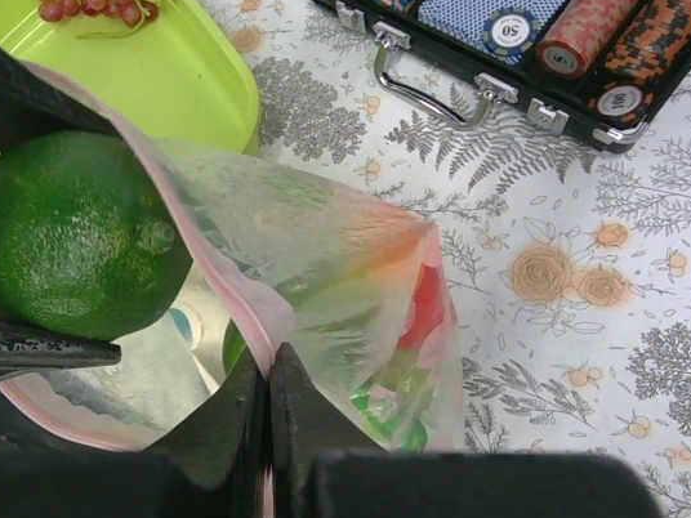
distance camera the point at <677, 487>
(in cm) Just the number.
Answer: 38.3
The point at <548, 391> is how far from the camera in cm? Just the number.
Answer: 40.9
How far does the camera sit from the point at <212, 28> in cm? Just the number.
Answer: 43.3
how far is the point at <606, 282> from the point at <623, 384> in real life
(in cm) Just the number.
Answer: 7.2
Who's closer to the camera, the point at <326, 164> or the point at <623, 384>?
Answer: point at <623, 384>
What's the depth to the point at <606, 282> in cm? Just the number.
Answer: 42.2
